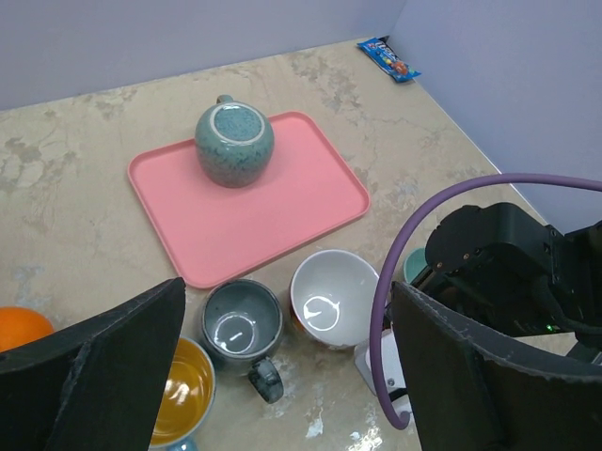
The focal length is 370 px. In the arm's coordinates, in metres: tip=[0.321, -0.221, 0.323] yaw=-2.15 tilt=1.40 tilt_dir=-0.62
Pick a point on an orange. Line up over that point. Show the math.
Orange: pixel (23, 326)
Where the gripper would land: (233, 392)
Gap right in the picture ≈ -0.196 m
Gap up in the picture ≈ 0.040 m
Picture right, in the arm's axes = (cos(yaw), sin(yaw)) = (cos(-2.15), sin(-2.15)) = (-0.547, -0.837)
Picture up, in the arm's axes = (-sin(yaw), cos(yaw)) = (0.837, -0.547)
Move = gap right * picture right + gap up * picture up = -0.196 * (-0.547, -0.837) + 0.040 * (0.837, -0.547) = (0.141, 0.142) m
New position = tip + move = (0.321, -0.221) + (0.141, 0.142) = (0.462, -0.079) m
Length of the move = sqrt(0.141^2 + 0.142^2) = 0.200 m
Lined up before moving (within 0.02 m)? 0.200 >= 0.02, so no
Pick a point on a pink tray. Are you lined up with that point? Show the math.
Pink tray: pixel (218, 232)
Where the gripper would land: (233, 392)
Gap right in the picture ≈ -0.038 m
Gap up in the picture ≈ 0.196 m
Picture right, in the arm's axes = (cos(yaw), sin(yaw)) = (cos(-2.15), sin(-2.15)) = (-0.547, -0.837)
Picture up, in the arm's axes = (-sin(yaw), cos(yaw)) = (0.837, -0.547)
Move = gap right * picture right + gap up * picture up = -0.038 * (-0.547, -0.837) + 0.196 * (0.837, -0.547) = (0.185, -0.075) m
New position = tip + move = (0.321, -0.221) + (0.185, -0.075) = (0.506, -0.296) m
Length of the move = sqrt(0.185^2 + (-0.075)^2) = 0.200 m
Lined up (within 0.02 m)? 0.200 >= 0.02, so no
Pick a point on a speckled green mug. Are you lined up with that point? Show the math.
Speckled green mug: pixel (232, 135)
Where the gripper would land: (233, 392)
Gap right in the picture ≈ -0.035 m
Gap up in the picture ≈ 0.288 m
Picture right, in the arm's axes = (cos(yaw), sin(yaw)) = (cos(-2.15), sin(-2.15)) = (-0.547, -0.837)
Picture up, in the arm's axes = (-sin(yaw), cos(yaw)) = (0.837, -0.547)
Move = gap right * picture right + gap up * picture up = -0.035 * (-0.547, -0.837) + 0.288 * (0.837, -0.547) = (0.260, -0.128) m
New position = tip + move = (0.321, -0.221) + (0.260, -0.128) = (0.581, -0.349) m
Length of the move = sqrt(0.260^2 + (-0.128)^2) = 0.290 m
Lined up (within 0.02 m)? 0.290 >= 0.02, so no
